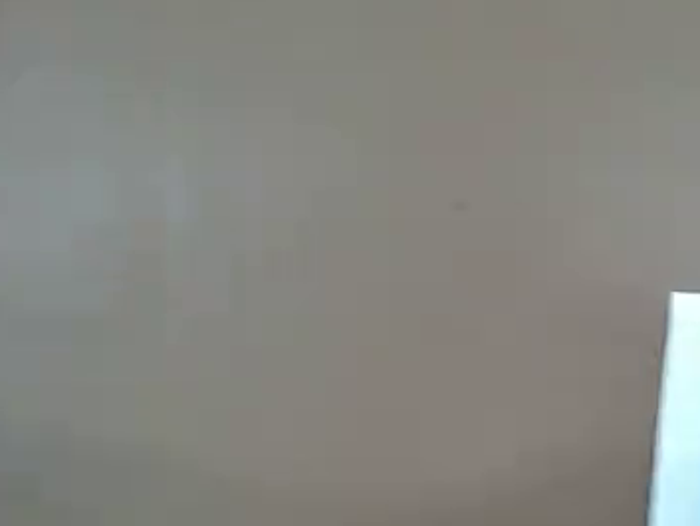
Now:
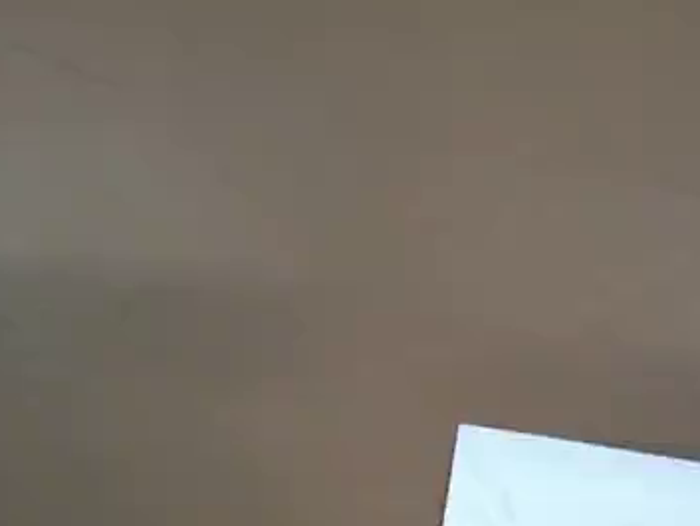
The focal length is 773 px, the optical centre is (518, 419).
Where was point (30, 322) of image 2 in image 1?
[480, 265]
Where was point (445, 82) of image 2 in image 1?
[653, 139]
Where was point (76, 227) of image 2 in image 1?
[498, 220]
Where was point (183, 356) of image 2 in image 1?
[546, 274]
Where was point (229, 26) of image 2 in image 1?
[559, 124]
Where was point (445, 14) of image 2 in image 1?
[651, 108]
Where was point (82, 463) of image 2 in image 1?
[504, 327]
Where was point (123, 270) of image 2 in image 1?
[519, 238]
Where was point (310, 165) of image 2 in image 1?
[597, 182]
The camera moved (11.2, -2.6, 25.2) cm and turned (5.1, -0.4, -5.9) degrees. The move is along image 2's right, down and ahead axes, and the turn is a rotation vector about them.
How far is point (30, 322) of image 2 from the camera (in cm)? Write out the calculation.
In image 1: (480, 265)
Lens distortion: small
Corrected for the turn = (480, 265) rotated by (-5.1, 0.4, 5.9) degrees = (498, 333)
Disparity in x = 498 - 30 = 468 px
Pixels from centre = 498 - 518 = -20 px
Depth = (focal length * move right - pixels from centre * move ahead) / disparity = (773 * 11.2 - (-20) * 25.2) / 468 = (8657.6 - (-504)) / 468 = 9161.6 / 468 = 19.6 cm
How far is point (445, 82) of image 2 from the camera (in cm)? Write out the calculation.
In image 1: (653, 139)
Lens distortion: small
Corrected for the turn = (653, 139) rotated by (-5.1, 0.4, 5.9) degrees = (679, 229)
Disparity in x = 679 - 445 = 234 px
Pixels from centre = 679 - 518 = 161 px
Depth = (focal length * move right - pixels from centre * move ahead) / disparity = (773 * 11.2 - 161 * 25.2) / 234 = (8657.6 - 4057.2) / 234 = 4600.4 / 234 = 19.7 cm
